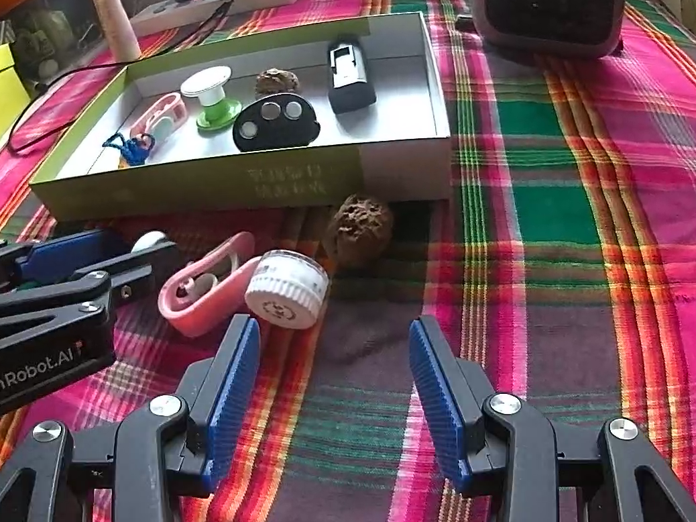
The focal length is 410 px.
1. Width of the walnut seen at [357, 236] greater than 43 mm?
no
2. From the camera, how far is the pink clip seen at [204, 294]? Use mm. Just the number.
160
